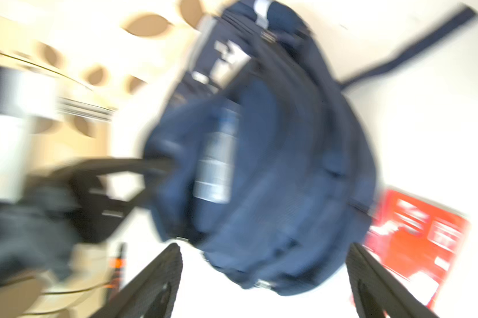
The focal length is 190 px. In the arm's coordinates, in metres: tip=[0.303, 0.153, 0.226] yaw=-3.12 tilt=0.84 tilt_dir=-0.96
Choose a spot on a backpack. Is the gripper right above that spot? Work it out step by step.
Backpack: pixel (264, 195)
Spot straight below the gripper: (330, 219)
Error right in the picture ≈ -0.055 m
Error up in the picture ≈ 0.024 m
Picture right, in the arm's axes = (cos(yaw), sin(yaw)) = (cos(-3.12), sin(-3.12)) = (-1.000, -0.022)
Picture up, in the arm's axes = (-sin(yaw), cos(yaw)) = (0.022, -1.000)
Move = error right × picture right + error up × picture up = -0.055 × (-1.000, -0.022) + 0.024 × (0.022, -1.000) = (0.056, -0.023) m
Target = tip + move = (0.303, 0.153) + (0.056, -0.023) = (0.359, 0.130) m
Length of the move = √(0.056² + (-0.023)²) = 0.061 m
Lined up (within 0.02 m)? 0.061 ≥ 0.02, so no
